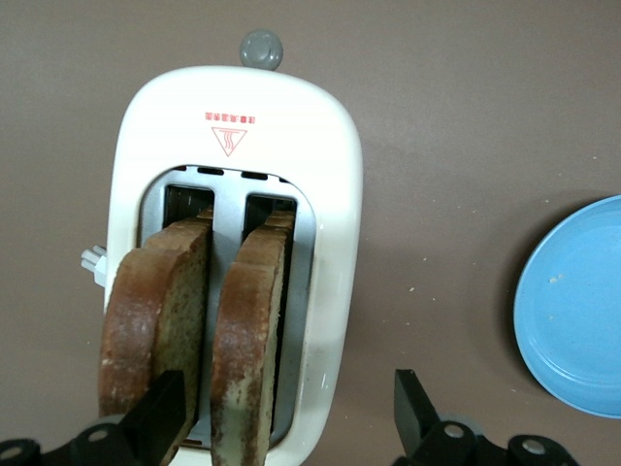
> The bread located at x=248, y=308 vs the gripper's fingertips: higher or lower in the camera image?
higher
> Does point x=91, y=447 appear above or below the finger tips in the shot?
below
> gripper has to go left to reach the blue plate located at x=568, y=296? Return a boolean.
false
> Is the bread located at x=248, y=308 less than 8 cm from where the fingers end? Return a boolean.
true
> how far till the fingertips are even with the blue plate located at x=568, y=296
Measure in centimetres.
about 16.8 cm
